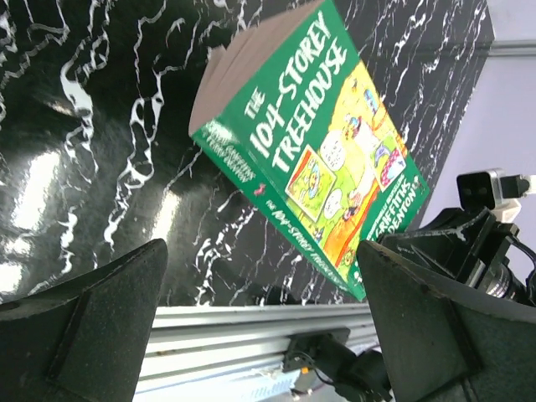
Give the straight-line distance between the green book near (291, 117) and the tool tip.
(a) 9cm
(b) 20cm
a
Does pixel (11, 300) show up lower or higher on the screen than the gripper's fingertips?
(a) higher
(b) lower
b
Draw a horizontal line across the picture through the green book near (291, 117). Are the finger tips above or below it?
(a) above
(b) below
b
